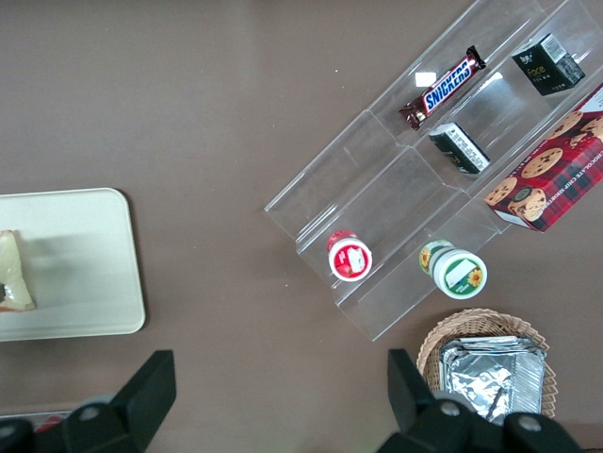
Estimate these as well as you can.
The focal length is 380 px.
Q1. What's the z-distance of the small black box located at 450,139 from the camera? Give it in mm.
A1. 462 mm

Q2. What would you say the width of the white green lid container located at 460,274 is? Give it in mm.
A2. 48 mm

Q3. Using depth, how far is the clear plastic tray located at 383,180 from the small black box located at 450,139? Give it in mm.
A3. 158 mm

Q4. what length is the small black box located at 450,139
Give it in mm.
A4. 78 mm

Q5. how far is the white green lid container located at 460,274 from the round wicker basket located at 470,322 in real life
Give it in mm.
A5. 298 mm

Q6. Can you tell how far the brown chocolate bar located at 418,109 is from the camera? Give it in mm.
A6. 506 mm

